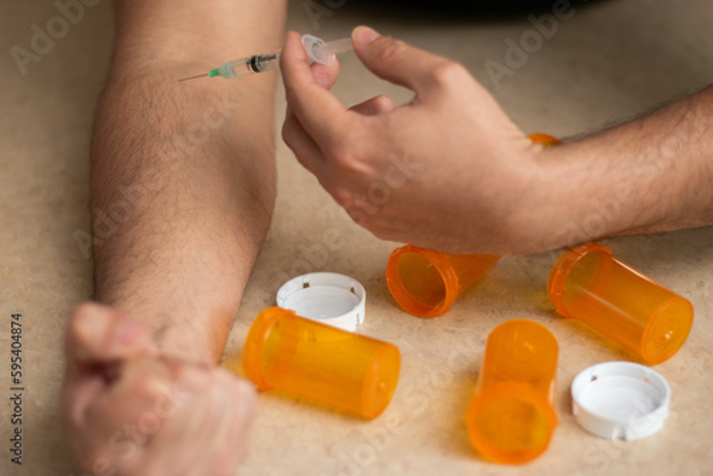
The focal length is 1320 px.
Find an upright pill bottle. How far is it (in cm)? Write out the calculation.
Pixel: (321, 362)
Edge pixels: (245, 339), (395, 386)
Size in pixels = √((395 − 245)² + (386 − 339)²) = 157 px
Actual size ≈ 7.6 cm
Depth = focal length × actual size ÷ size in pixels = 1320 × 7.6 ÷ 157 = 63.9 cm
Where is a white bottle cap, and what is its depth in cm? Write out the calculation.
Pixel: (621, 401)
Edge pixels: (572, 396), (668, 405)
Size in pixels = √((668 − 572)² + (405 − 396)²) = 96 px
Actual size ≈ 4.6 cm
Depth = focal length × actual size ÷ size in pixels = 1320 × 4.6 ÷ 96 = 63.2 cm
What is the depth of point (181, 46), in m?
0.777
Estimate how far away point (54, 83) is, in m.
0.934
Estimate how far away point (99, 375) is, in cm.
53.3
